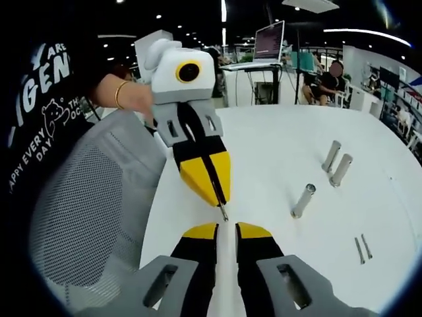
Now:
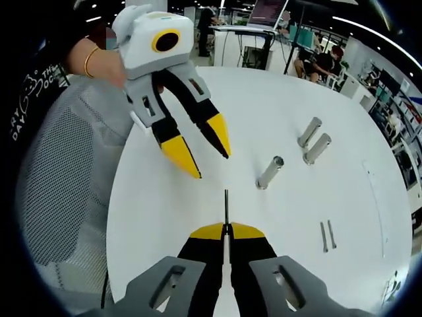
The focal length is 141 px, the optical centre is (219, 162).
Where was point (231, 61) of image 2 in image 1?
[244, 100]
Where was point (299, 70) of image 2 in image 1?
[308, 96]
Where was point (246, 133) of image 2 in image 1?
[275, 168]
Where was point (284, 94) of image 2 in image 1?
[302, 124]
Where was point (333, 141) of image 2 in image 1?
[355, 159]
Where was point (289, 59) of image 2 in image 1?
[297, 86]
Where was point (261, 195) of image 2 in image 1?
[296, 223]
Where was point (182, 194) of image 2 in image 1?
[222, 231]
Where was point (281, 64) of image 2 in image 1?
[291, 94]
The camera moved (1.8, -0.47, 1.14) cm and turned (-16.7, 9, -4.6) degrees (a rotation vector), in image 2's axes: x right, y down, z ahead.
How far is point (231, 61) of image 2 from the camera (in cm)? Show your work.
Same point in image 1: (244, 100)
Lens distortion: too large to triangulate
Estimated depth ≈ 155.7 cm
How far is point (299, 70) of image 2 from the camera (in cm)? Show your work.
Same point in image 1: (308, 96)
Lens distortion: too large to triangulate
Estimated depth ≈ 146.9 cm
